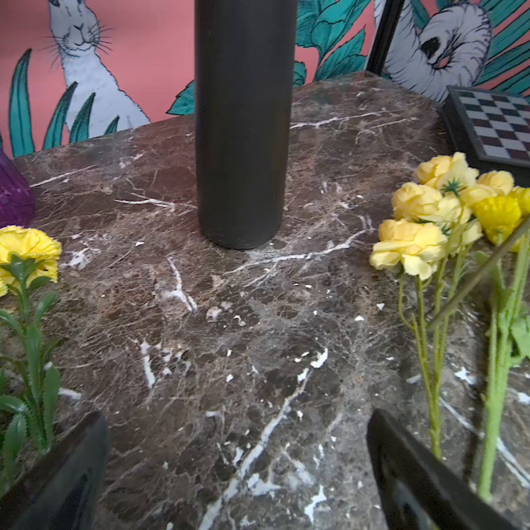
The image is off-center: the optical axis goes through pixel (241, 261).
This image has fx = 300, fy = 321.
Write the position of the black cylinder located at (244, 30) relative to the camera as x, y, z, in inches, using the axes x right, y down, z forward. (0.2, -5.5, 7.7)
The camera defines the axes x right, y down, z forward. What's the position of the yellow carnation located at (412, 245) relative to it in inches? (6.5, -0.4, 10.8)
